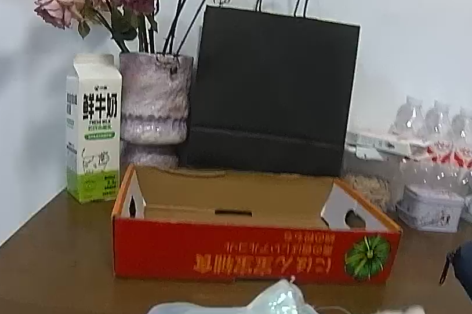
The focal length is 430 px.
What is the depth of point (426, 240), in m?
0.663
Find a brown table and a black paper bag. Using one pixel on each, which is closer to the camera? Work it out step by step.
Brown table: pixel (21, 280), depth ≈ 41.8 cm
Black paper bag: pixel (271, 101), depth ≈ 67.4 cm
Compare the depths: 41.8 < 67.4
Closer to the camera: brown table
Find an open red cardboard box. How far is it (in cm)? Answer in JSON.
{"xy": [253, 243], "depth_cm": 45.6}
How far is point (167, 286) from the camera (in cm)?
45.0
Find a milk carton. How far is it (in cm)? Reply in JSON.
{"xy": [93, 135], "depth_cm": 63.5}
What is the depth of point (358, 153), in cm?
69.8
